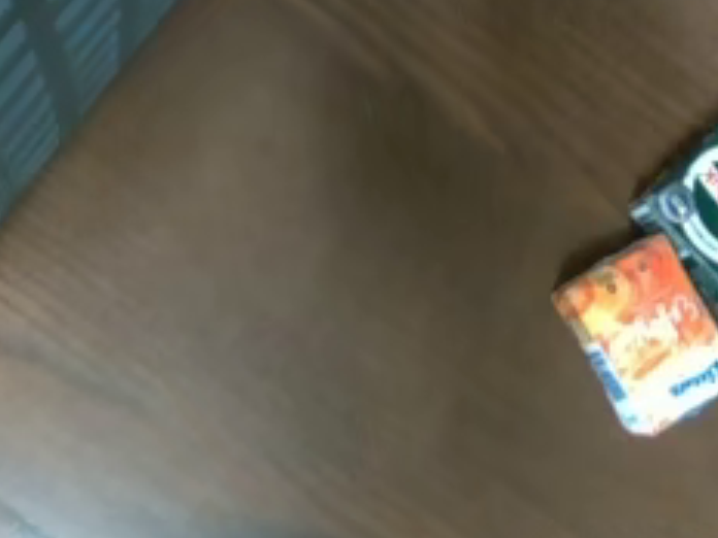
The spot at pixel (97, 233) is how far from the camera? 43.1cm
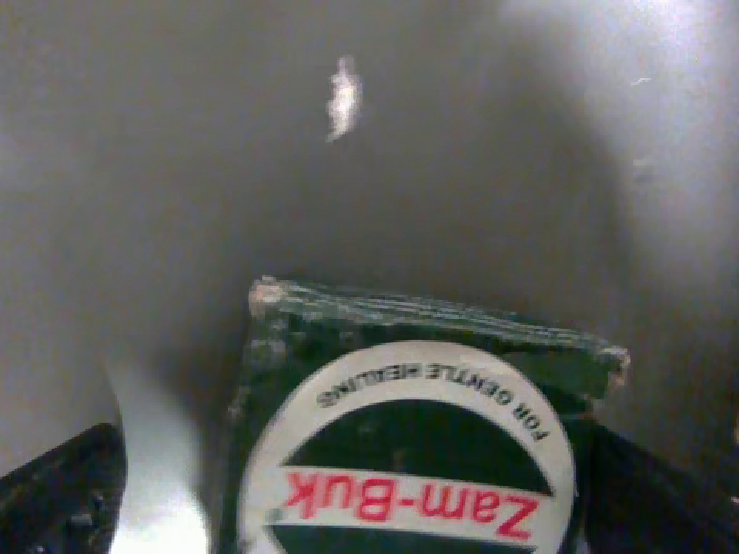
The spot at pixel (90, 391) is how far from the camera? 9.1cm
